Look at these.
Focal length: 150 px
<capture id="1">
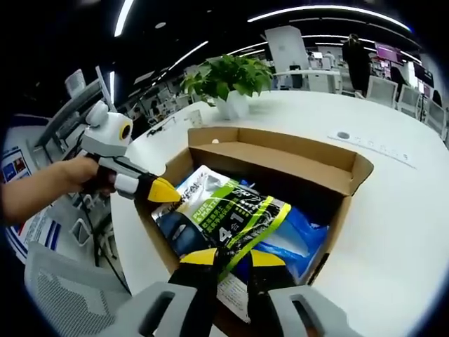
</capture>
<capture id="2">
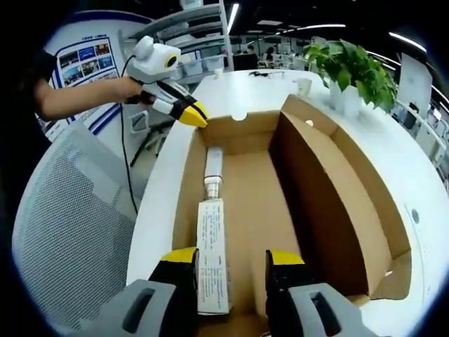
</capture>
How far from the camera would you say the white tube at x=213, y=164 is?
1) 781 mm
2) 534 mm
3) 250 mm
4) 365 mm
3) 250 mm
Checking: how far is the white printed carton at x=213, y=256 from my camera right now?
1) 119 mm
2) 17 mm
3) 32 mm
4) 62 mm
1) 119 mm
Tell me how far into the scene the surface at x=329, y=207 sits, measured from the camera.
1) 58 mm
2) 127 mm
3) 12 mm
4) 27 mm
2) 127 mm
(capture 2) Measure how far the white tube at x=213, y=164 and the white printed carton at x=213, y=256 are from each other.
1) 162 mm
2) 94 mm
1) 162 mm
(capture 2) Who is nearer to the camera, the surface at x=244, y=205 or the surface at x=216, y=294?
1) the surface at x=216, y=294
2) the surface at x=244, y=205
1) the surface at x=216, y=294
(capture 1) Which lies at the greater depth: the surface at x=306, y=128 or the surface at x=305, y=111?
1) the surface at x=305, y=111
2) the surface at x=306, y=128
1) the surface at x=305, y=111
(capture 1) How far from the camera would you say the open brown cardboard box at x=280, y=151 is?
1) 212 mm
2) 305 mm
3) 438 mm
2) 305 mm
